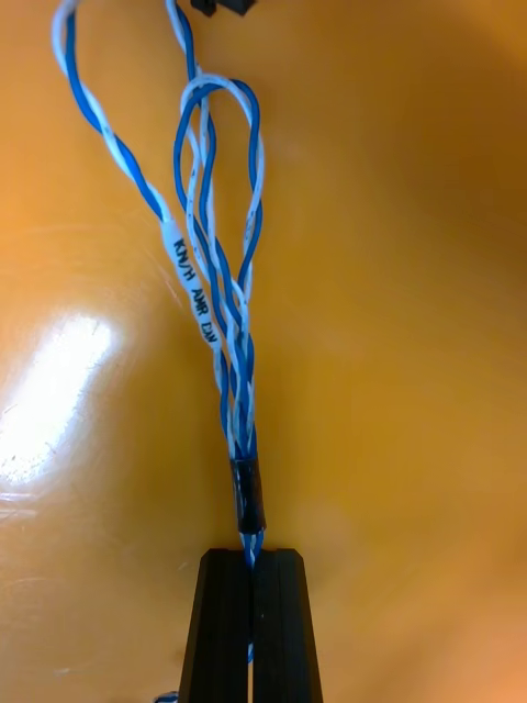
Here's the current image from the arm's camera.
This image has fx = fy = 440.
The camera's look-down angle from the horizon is 72°.
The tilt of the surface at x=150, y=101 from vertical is 90°.
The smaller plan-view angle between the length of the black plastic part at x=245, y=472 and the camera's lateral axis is 85°.
